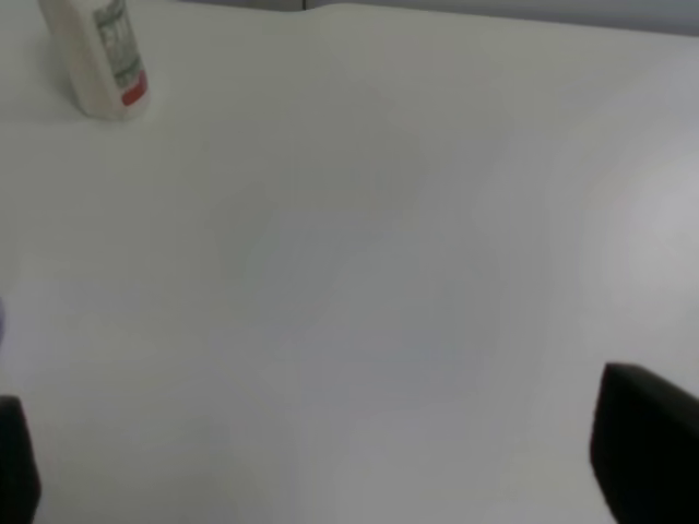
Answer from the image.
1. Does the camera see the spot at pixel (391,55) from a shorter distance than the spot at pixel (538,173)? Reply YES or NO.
NO
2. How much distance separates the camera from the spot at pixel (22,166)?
49.3 cm, roughly.
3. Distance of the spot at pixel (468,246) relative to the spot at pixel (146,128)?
Around 26.3 cm.
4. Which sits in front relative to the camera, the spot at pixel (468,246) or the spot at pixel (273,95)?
The nearer one is the spot at pixel (468,246).
